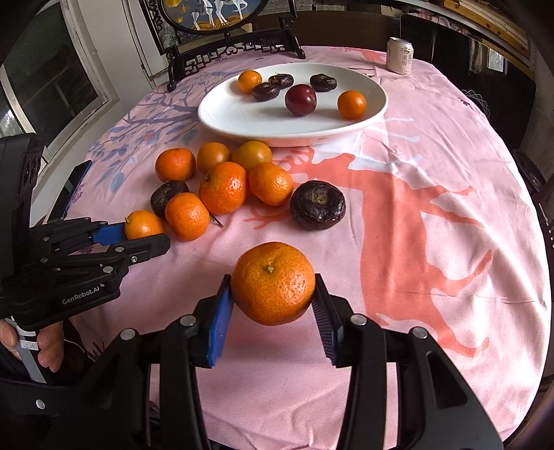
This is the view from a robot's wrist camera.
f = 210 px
How much distance separates the camera from the larger dimpled mandarin? (in centimetres) No need to be exact. Answer in a sentence. The distance from the camera to the larger dimpled mandarin comes out to 9 centimeters.
Estimate depth: the plate. (in centimetres) No need to be exact. Answer in a sentence. From the viewpoint of this photo, the plate is 18 centimeters away.
Guess how far the small orange is from the lens. (in centimetres) No need to be exact. Answer in a sentence. The small orange is at a depth of 15 centimeters.
Work out how far the red plum near (300,99) is from the larger dimpled mandarin near (273,283). (in centimetres) No need to be exact. Answer in a sentence. Taking depth into account, the red plum and the larger dimpled mandarin are 21 centimeters apart.
Camera distance of the red plum? (in centimetres) No need to be exact. Answer in a sentence. Measured from the camera, the red plum is 21 centimeters away.
gripper aperture needed for the larger dimpled mandarin? (in centimetres) No need to be exact. Answer in a sentence. The physical width of the larger dimpled mandarin comes out to 4 centimeters.
